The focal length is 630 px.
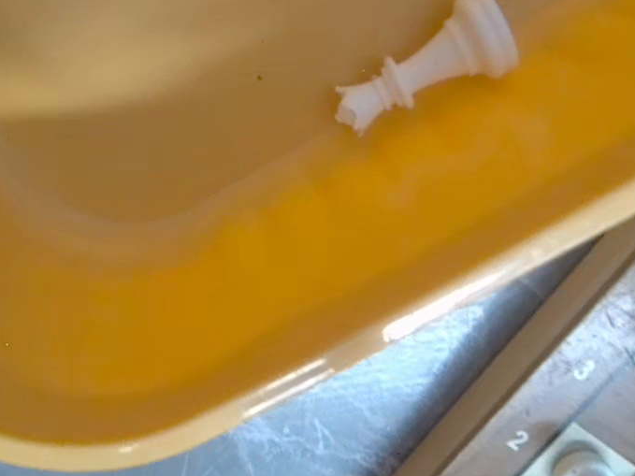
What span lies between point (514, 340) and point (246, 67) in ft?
0.34

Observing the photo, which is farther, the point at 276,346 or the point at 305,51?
the point at 305,51

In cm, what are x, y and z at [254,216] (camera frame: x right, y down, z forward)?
(-1.7, -0.5, 15.9)

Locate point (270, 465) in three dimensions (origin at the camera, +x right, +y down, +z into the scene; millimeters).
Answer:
(-16, 65, 200)

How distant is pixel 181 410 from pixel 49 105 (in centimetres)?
8.1

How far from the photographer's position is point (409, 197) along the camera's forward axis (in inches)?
5.34

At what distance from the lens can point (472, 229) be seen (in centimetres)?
11.7

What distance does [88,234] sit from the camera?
0.16 meters

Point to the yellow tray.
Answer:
[50, 319]

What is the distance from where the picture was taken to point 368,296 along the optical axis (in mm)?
116

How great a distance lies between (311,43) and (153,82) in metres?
0.04

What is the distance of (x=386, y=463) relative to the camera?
0.669ft

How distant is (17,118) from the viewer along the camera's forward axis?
14.9 centimetres

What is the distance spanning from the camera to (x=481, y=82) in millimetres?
153

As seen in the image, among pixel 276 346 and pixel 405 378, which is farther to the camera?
pixel 405 378

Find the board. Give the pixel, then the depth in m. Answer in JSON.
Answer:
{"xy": [459, 464], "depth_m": 0.187}

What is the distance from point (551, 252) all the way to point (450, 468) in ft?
0.33

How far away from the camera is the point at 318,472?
203mm
